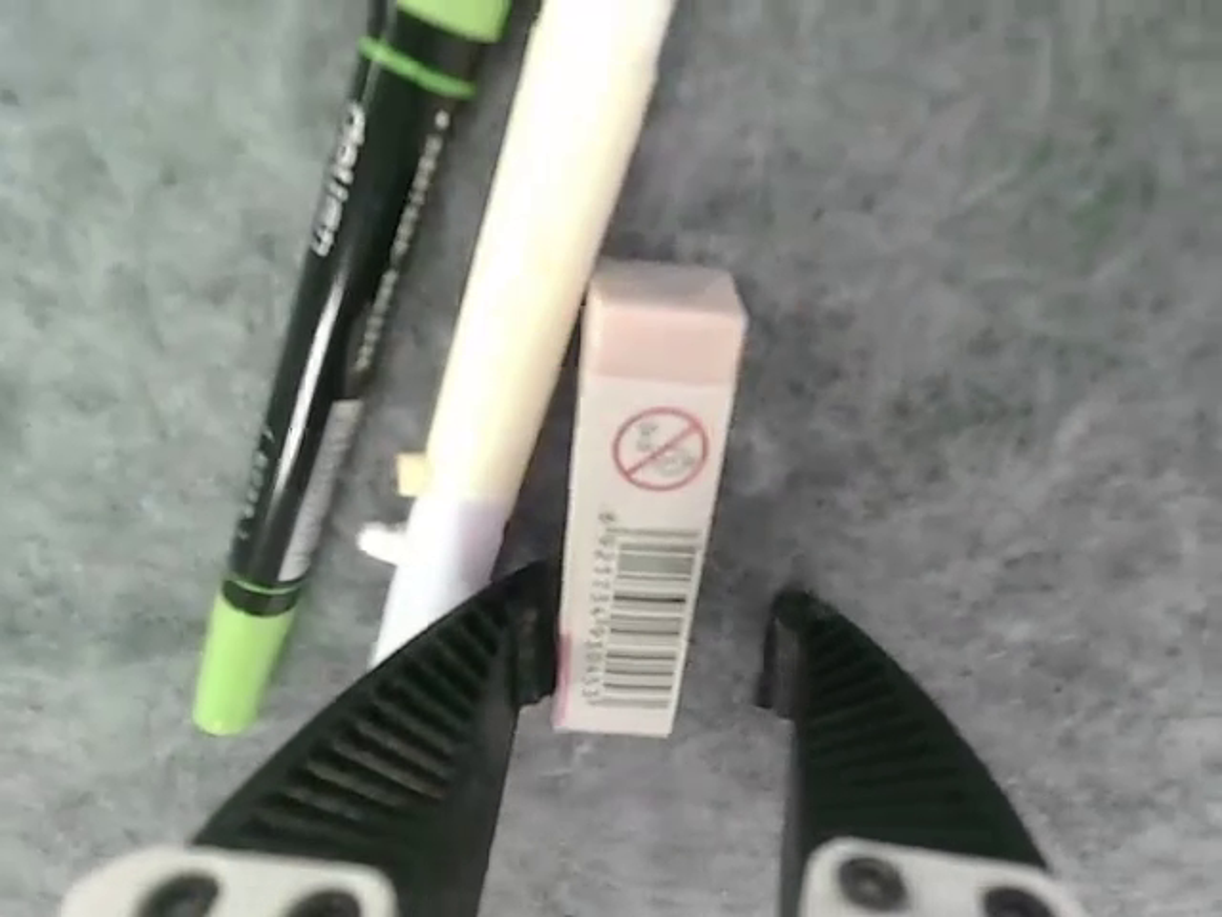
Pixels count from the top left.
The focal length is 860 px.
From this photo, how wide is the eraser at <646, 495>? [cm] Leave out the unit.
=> 1.6
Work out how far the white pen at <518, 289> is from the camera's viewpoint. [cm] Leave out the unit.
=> 9.1
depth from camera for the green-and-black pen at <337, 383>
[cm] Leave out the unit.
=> 9.8
